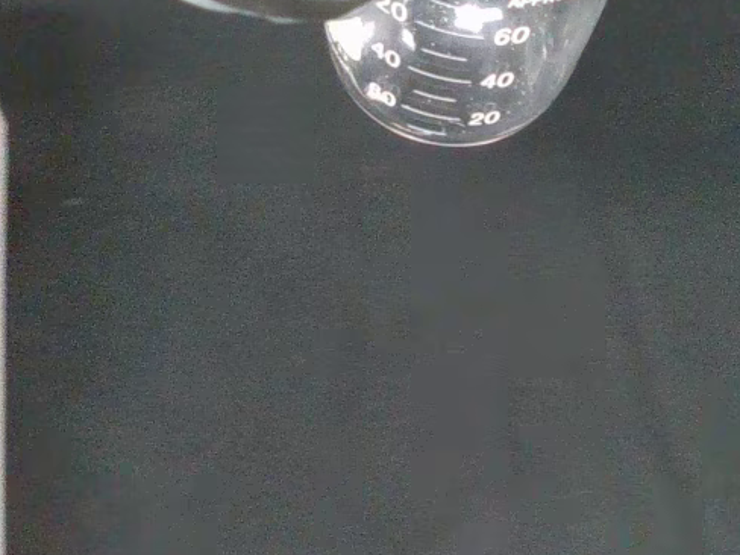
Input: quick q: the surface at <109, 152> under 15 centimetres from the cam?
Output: No.
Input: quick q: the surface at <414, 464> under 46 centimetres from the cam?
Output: Yes.
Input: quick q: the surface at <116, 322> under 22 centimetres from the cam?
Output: No.
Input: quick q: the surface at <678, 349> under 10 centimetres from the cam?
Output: No.
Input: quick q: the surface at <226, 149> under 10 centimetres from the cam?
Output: No.
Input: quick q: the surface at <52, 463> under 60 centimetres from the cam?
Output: Yes.
